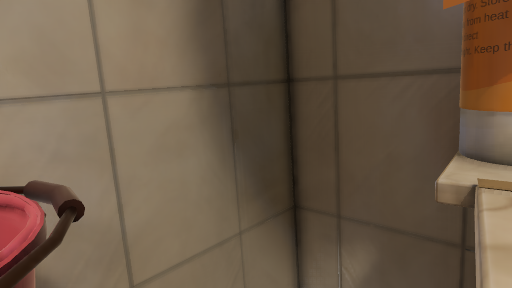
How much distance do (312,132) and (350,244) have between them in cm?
21.4

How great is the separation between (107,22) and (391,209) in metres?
0.489

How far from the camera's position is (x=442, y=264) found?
20.33 inches

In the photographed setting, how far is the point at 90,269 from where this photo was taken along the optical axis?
1.317 feet

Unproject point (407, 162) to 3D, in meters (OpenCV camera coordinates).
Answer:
(0.232, 0.028, 0.525)

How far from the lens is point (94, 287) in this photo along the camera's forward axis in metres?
0.407

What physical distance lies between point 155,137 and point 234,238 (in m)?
0.229

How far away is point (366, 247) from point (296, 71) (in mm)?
338

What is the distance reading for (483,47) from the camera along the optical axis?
318 mm

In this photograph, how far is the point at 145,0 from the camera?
426 mm

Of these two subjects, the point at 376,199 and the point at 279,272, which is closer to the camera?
the point at 376,199

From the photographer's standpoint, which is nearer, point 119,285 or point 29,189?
point 29,189

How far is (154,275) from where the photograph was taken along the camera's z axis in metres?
0.466

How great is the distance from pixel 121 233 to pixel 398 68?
17.63 inches

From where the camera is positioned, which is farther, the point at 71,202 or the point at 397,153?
the point at 397,153

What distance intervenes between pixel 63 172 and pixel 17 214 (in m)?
0.172

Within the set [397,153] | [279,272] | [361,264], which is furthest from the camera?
[279,272]

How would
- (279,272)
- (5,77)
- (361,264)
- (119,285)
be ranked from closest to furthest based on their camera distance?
1. (5,77)
2. (119,285)
3. (361,264)
4. (279,272)

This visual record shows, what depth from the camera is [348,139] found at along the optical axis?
586mm

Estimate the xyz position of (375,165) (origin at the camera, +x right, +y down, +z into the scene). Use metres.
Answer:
(0.196, 0.035, 0.561)

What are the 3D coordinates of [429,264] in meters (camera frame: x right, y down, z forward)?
(0.268, 0.186, 0.530)

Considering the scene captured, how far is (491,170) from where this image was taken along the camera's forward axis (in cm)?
30.5

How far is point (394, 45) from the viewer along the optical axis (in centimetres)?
50.7
